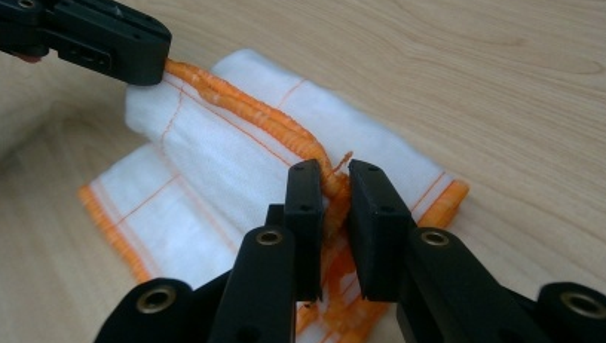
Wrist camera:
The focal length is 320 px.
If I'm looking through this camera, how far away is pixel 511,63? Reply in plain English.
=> In camera coordinates, pixel 511,63 has a depth of 18.6cm.
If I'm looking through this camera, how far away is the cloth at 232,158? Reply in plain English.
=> In camera coordinates, the cloth at 232,158 has a depth of 12.5cm.
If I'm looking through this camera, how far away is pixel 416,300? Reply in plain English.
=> In camera coordinates, pixel 416,300 has a depth of 6.8cm.
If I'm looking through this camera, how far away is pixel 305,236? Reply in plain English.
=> In camera coordinates, pixel 305,236 has a depth of 7.4cm.
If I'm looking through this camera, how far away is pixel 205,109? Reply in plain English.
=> In camera coordinates, pixel 205,109 has a depth of 13.9cm.
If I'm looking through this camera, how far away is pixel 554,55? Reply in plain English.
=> In camera coordinates, pixel 554,55 has a depth of 18.3cm.
